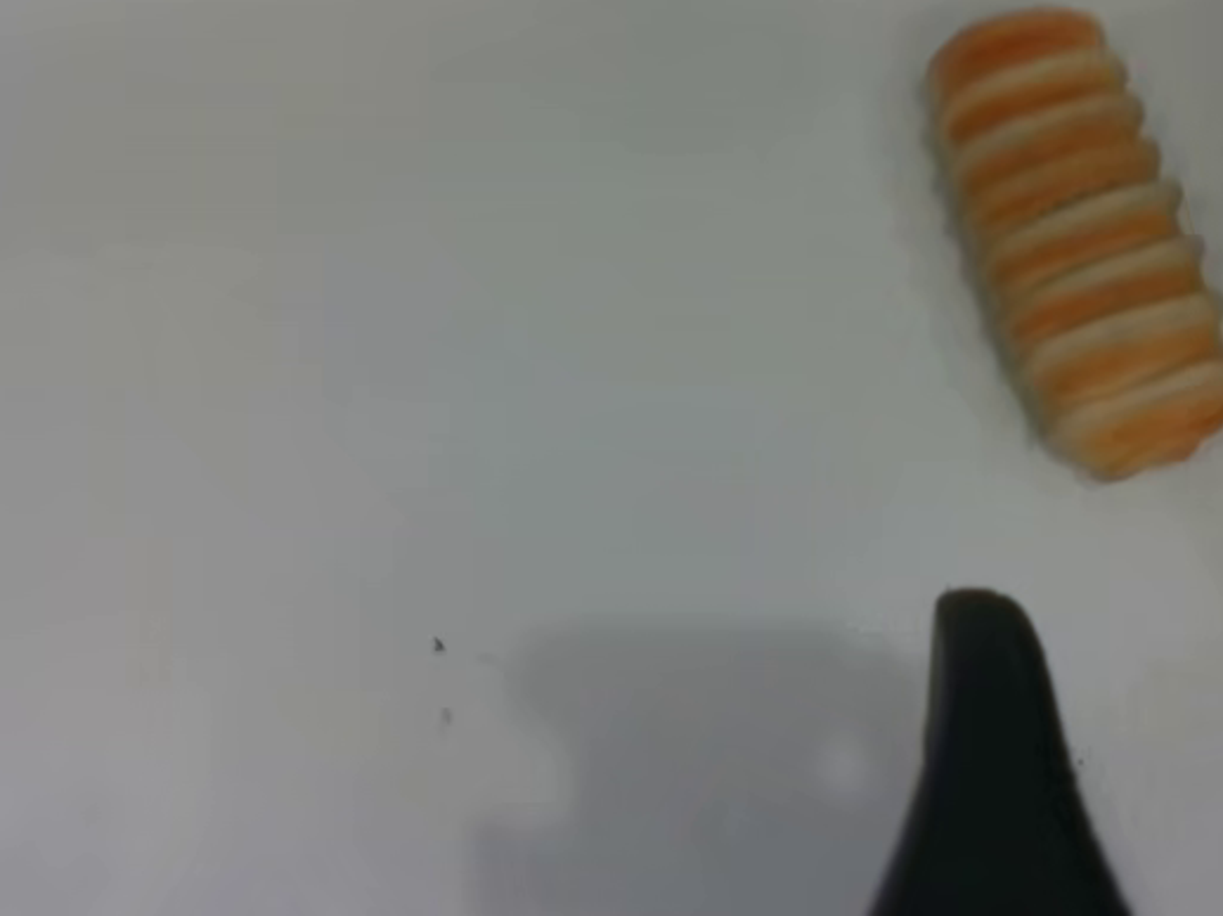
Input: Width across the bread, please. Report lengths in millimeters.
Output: 64 mm
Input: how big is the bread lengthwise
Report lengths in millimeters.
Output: 148 mm
